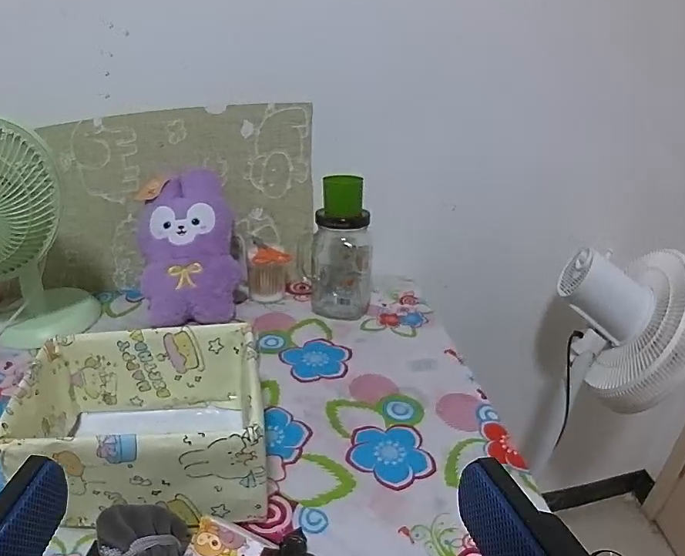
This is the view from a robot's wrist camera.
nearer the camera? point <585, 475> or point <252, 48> I'd say point <252, 48>.
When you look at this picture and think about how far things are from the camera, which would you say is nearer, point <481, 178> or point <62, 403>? Point <62, 403> is in front.
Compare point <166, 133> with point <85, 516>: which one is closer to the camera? Point <85, 516>, I think.
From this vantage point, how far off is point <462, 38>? I'd estimate 25.9 in.
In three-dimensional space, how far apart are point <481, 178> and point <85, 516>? 28.0 in
